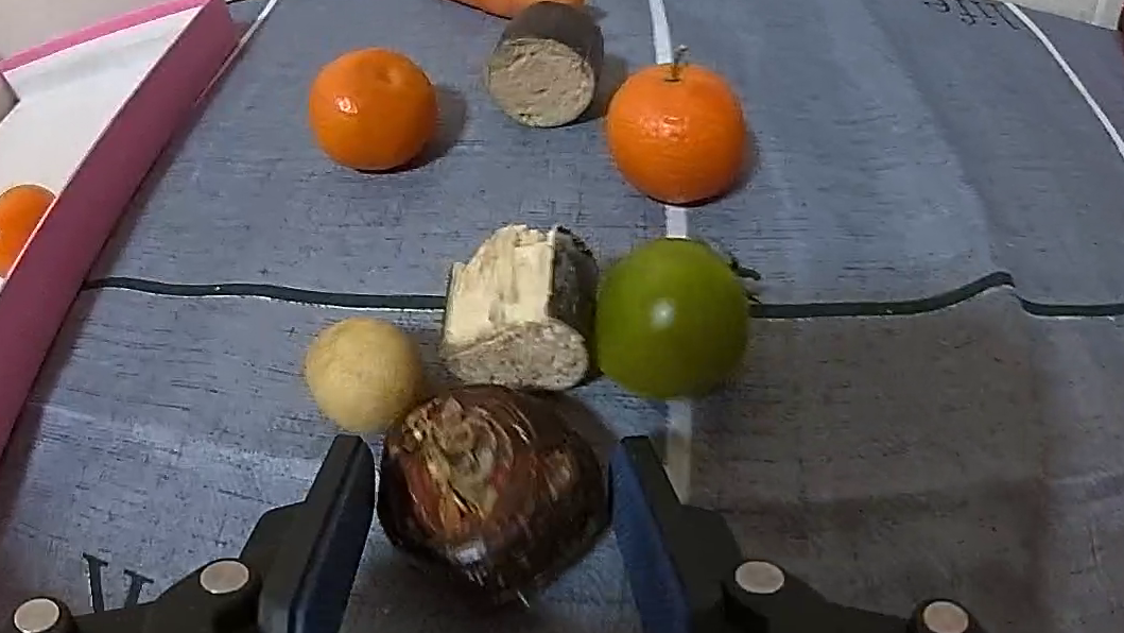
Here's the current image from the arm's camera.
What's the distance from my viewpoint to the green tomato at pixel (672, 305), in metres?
0.121

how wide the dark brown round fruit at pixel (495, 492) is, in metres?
0.044

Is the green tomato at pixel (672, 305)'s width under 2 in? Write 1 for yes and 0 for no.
1

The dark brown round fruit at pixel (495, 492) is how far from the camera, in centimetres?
10.7

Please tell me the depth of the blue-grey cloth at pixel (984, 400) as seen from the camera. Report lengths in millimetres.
116

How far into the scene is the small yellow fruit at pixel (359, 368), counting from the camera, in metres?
0.132

